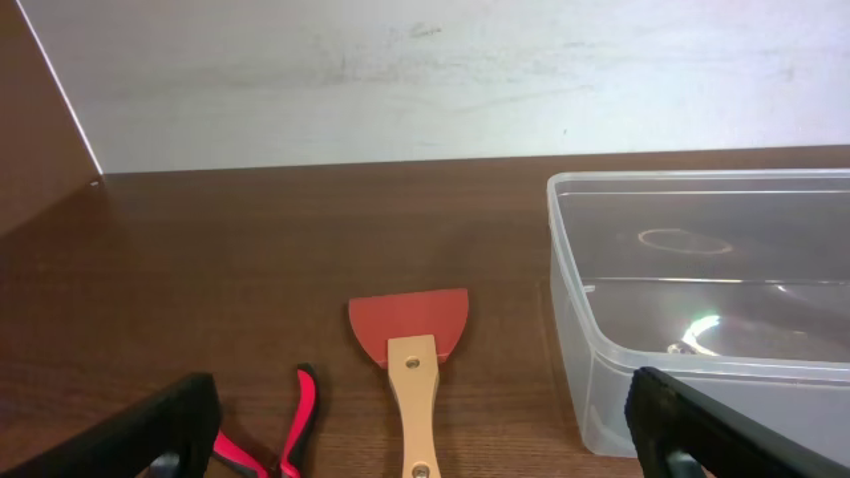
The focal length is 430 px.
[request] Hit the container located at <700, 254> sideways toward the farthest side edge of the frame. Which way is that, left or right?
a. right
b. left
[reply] b.
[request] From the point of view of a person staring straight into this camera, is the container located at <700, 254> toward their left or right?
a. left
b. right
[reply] a.
